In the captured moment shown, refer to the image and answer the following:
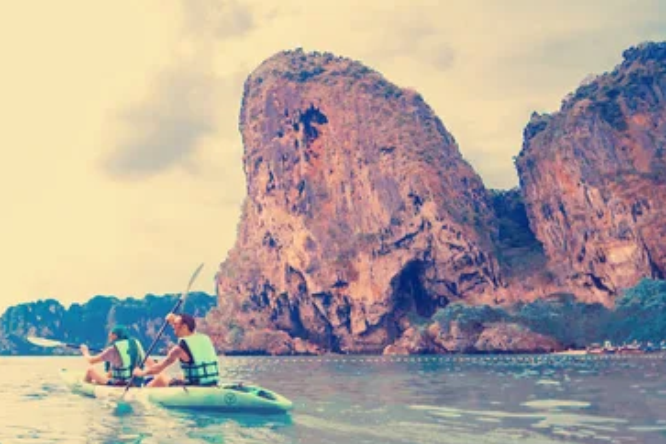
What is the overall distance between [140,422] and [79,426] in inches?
58.7

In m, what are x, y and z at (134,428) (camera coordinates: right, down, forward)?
(-4.71, 4.91, 14.79)

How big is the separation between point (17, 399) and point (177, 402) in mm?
9795

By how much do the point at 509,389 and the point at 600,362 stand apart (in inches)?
1383

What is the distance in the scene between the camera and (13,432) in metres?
14.1

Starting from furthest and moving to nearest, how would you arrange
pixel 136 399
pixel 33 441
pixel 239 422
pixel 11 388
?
pixel 11 388, pixel 136 399, pixel 239 422, pixel 33 441

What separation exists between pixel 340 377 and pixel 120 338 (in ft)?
65.4

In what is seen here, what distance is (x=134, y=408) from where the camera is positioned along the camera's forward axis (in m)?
19.2

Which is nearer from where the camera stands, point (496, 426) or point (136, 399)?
point (496, 426)

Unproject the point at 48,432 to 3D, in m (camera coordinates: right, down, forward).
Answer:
(-6.50, 4.81, 14.13)

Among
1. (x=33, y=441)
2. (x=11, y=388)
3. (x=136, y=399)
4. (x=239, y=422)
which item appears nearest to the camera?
(x=33, y=441)

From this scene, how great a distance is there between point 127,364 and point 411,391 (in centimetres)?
1093

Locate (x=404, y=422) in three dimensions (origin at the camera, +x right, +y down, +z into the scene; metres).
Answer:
(1.60, 4.58, 14.49)

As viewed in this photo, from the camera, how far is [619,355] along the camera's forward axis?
76.2 metres

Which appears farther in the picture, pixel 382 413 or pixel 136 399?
pixel 136 399

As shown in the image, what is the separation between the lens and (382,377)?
38797 mm

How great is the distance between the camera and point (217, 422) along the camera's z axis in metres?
15.9

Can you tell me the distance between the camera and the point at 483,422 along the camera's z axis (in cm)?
1435

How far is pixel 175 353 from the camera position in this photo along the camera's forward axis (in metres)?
17.8

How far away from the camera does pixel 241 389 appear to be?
1764 centimetres

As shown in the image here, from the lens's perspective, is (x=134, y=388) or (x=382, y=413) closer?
(x=382, y=413)

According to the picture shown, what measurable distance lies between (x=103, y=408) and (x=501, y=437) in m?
12.9

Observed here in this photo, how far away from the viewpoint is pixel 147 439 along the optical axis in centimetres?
1298
